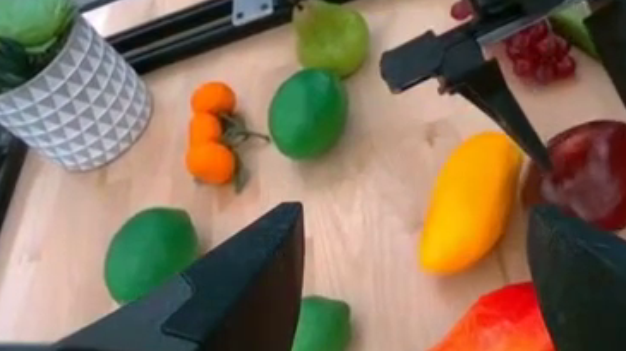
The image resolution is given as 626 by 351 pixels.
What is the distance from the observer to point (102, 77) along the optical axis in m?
0.572

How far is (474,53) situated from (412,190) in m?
0.190

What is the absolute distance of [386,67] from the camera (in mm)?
283

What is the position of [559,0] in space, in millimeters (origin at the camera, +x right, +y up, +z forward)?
(127, 90, 269)

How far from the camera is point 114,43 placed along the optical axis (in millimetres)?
710

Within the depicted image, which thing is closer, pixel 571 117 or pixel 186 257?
pixel 571 117

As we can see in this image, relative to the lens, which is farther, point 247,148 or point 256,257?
point 247,148

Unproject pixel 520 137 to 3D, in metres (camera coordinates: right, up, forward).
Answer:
(0.115, 0.021, 0.296)

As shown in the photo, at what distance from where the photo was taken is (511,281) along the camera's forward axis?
14.97 inches

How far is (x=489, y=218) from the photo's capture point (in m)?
0.370

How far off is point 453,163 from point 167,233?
9.15 inches

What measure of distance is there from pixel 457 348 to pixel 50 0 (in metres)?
0.479

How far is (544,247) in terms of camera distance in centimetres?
9.8

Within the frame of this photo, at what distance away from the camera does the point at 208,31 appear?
654mm

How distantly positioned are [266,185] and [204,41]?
8.98 inches

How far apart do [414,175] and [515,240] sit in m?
0.102

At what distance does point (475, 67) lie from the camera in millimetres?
277

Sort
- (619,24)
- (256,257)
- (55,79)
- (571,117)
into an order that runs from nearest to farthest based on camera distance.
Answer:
(256,257) → (619,24) → (571,117) → (55,79)

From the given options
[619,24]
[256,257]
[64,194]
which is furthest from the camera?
[64,194]

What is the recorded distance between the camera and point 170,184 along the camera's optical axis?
1.854 ft

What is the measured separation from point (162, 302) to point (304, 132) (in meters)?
0.403

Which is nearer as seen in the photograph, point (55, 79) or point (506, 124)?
point (506, 124)

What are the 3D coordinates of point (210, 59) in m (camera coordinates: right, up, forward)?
(-0.118, 0.136, 0.652)
